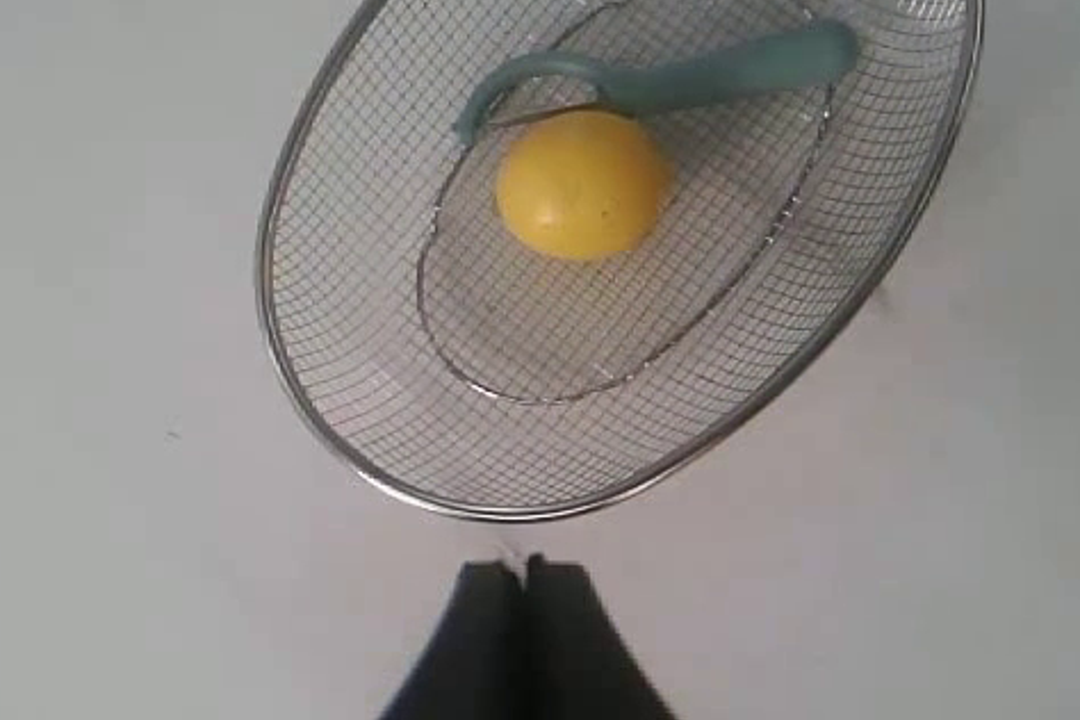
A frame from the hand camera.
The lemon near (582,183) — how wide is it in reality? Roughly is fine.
Around 6 centimetres, I'd say.
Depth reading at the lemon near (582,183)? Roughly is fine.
Depth: 40 centimetres.
